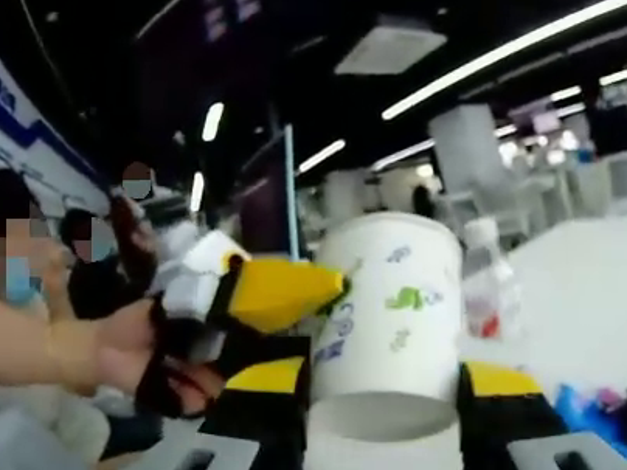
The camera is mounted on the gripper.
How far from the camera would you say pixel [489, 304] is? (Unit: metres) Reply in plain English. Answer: The depth of pixel [489, 304] is 0.27 metres.
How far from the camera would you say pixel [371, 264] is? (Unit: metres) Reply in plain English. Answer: The depth of pixel [371, 264] is 0.11 metres.
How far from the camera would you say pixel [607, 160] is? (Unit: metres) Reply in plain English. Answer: The depth of pixel [607, 160] is 1.40 metres.
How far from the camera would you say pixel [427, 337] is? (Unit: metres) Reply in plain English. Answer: The depth of pixel [427, 337] is 0.09 metres.
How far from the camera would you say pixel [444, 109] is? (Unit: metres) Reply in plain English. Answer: The depth of pixel [444, 109] is 4.99 metres.
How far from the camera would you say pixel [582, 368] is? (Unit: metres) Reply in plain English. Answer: The depth of pixel [582, 368] is 0.23 metres.
